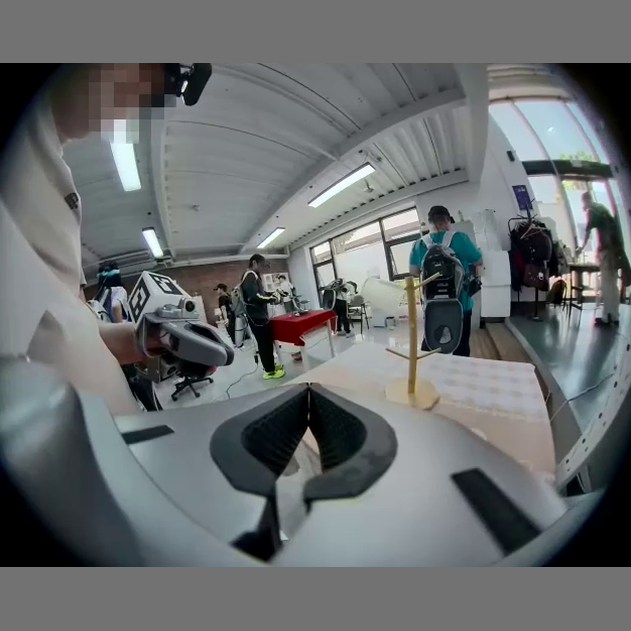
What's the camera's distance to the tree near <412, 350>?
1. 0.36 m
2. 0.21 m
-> 1
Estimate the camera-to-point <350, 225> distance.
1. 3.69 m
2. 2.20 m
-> 1
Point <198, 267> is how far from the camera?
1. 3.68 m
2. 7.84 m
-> 1
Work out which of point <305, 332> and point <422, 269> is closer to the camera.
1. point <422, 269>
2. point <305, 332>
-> 1
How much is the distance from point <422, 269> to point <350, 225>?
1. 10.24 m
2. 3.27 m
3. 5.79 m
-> 2
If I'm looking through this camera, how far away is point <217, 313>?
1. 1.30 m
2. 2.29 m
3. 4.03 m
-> 3
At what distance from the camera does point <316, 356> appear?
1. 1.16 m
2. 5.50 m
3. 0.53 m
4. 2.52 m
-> 4
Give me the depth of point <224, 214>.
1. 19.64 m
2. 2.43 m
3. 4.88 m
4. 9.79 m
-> 2
